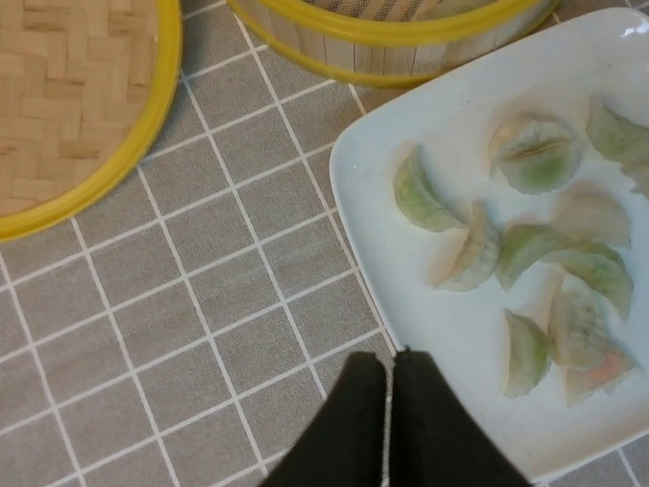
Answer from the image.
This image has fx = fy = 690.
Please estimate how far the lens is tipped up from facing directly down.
11 deg
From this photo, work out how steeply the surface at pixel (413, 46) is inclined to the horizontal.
89 deg
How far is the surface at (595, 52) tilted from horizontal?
31 deg
